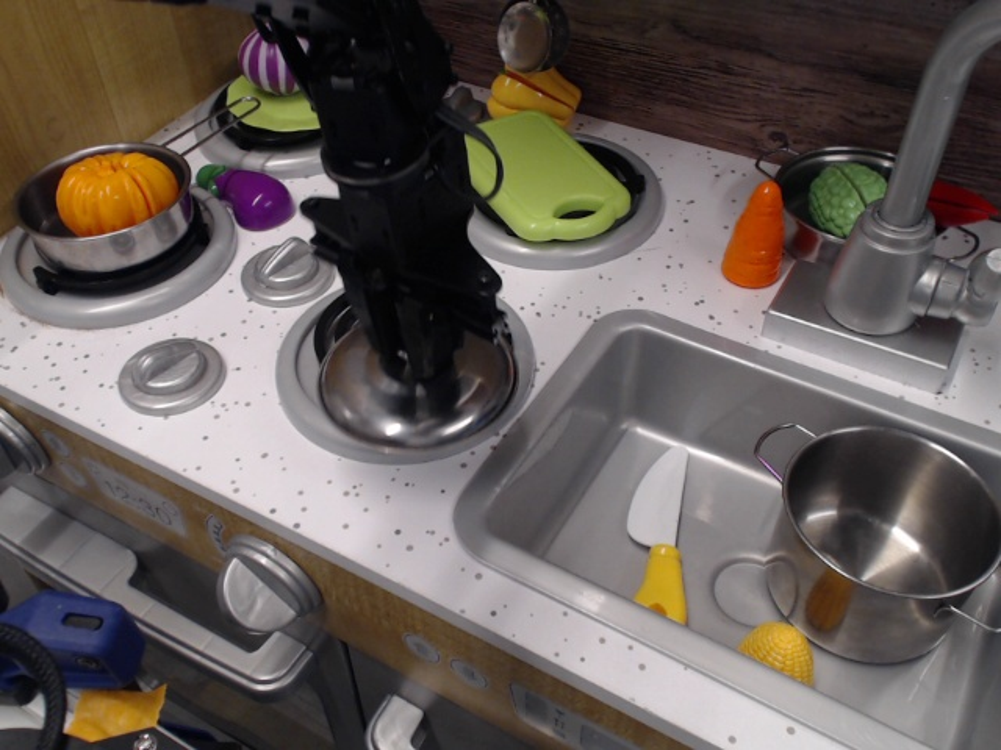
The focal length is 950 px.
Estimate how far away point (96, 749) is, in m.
0.264
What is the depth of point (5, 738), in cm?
26.7
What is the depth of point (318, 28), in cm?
29.1
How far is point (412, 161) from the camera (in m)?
0.335
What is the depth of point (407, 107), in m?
0.328
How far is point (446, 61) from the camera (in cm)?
33.8
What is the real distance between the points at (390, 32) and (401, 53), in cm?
1.0
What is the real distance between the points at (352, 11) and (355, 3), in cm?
0.2
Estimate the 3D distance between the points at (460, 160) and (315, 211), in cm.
7.0
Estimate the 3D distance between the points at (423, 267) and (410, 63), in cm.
8.2
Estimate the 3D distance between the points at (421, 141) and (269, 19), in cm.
6.7
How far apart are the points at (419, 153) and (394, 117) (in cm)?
1.8
